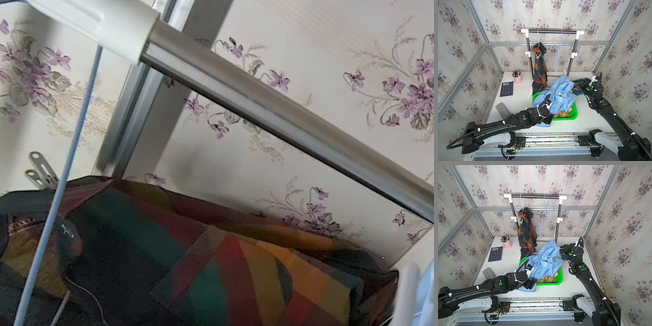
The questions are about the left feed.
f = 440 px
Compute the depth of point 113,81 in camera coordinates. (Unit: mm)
From the viewpoint of this photo, point 113,81 is 569 millimetres away.
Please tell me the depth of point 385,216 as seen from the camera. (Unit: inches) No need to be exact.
The z-distance from the camera to point 385,216 is 23 inches.
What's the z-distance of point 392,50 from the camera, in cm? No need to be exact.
From where the picture was taken, point 392,50 is about 47 centimetres away.
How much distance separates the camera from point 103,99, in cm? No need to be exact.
The distance from the camera to point 103,99 is 58 centimetres.
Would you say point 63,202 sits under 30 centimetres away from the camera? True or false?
False.
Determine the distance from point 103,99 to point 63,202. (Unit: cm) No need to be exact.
The 3D distance between point 103,99 and point 63,202 comes to 16 centimetres.
